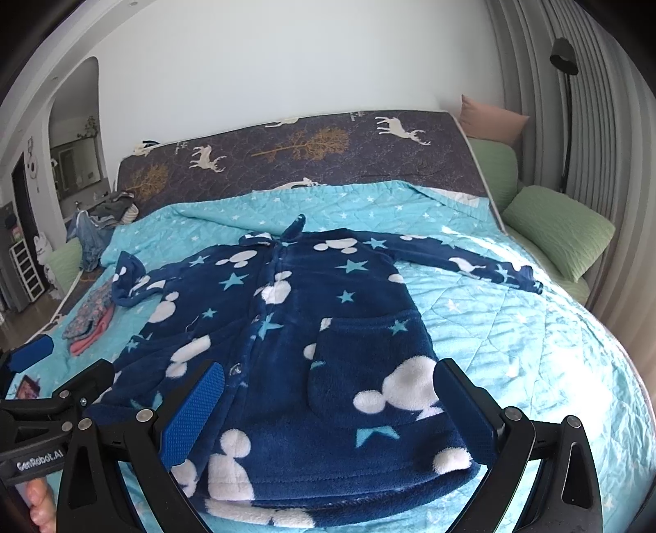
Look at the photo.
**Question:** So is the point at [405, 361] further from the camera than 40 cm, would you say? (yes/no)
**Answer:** no

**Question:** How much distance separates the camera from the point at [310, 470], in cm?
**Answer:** Somewhere near 15.7 cm.

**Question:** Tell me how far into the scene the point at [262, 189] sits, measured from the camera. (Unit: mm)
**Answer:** Roughly 929 mm from the viewpoint.

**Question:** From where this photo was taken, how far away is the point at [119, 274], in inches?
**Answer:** 17.6 in, roughly.

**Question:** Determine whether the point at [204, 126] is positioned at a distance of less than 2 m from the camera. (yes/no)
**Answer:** yes

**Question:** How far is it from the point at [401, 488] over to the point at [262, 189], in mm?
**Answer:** Around 1007 mm, point to point.

